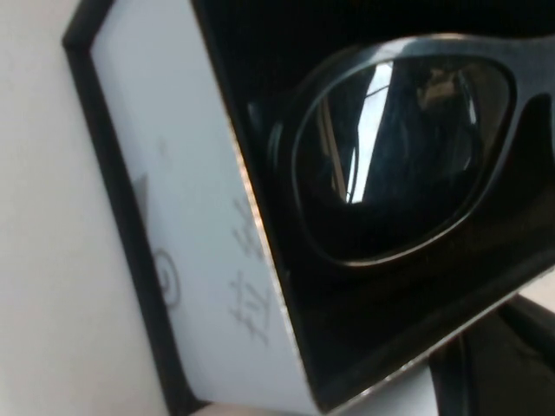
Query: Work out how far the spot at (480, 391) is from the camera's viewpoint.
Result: Roughly 7.3 centimetres
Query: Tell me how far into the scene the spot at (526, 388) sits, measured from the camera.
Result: Roughly 7.4 centimetres
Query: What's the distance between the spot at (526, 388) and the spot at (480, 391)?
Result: Roughly 0.7 centimetres
